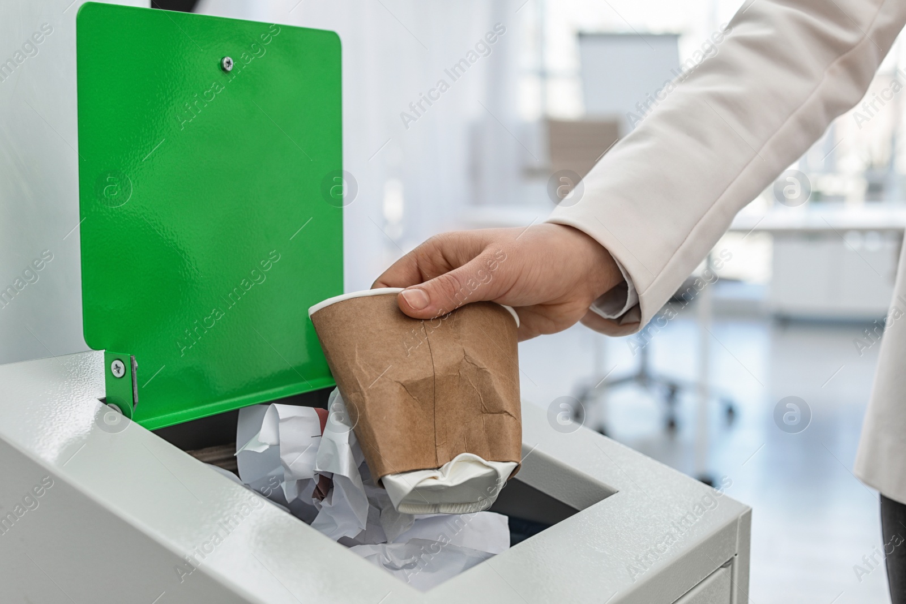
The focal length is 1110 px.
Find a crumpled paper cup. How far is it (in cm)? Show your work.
Pixel: (427, 386)
Edge pixels: (329, 299), (514, 471)
Size in pixels = sqrt((514 - 329)^2 + (471 - 299)^2) = 253 px
Physical size: about 13.5 cm
Distance from the camera = focal length * physical size / size in pixels = 1110 * 13.5 / 253 = 59.2 cm
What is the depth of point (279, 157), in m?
0.694
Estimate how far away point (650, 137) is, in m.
0.704
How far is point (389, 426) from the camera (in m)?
0.570
